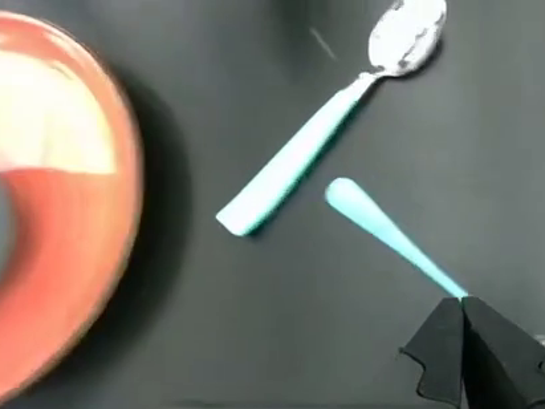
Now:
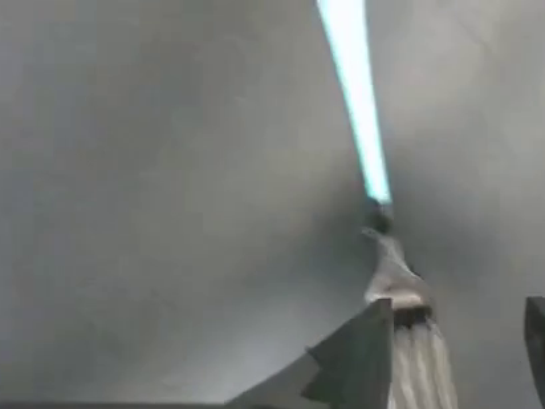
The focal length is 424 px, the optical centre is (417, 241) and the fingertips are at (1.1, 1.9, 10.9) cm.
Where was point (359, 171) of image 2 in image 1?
[438, 284]
